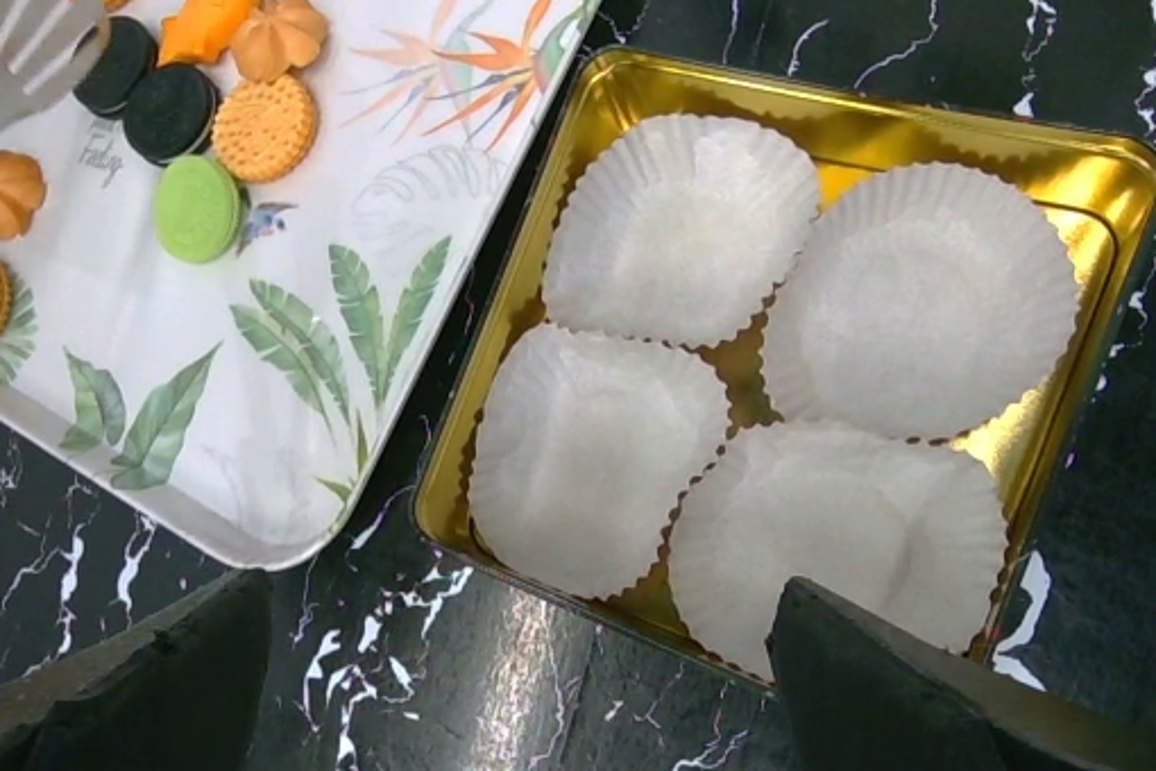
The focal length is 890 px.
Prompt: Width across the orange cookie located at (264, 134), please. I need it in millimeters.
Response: 47 mm

